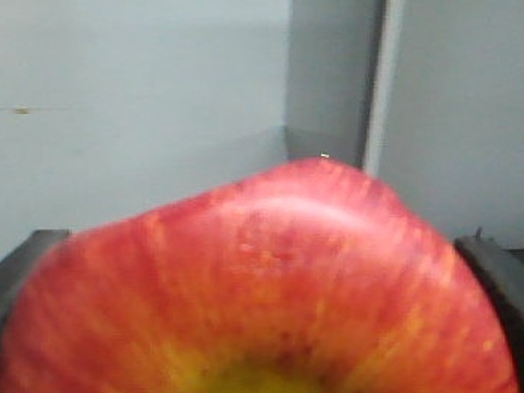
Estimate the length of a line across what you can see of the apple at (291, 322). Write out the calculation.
True size ≈ 5.8 cm
Edges: (8, 322), (497, 322)
Size in the image = 497 - 8 = 489 px
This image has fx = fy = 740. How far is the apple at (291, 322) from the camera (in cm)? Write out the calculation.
Distance = focal length × true size / size in the image = 740 × 5.8 / 489 = 8.8 cm
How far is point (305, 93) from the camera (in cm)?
162.4
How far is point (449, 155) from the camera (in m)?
1.437
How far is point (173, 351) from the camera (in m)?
0.082
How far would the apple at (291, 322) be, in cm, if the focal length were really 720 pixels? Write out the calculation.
Distance = focal length × true size / size in the image = 720 × 5.8 / 489 = 8.5 cm
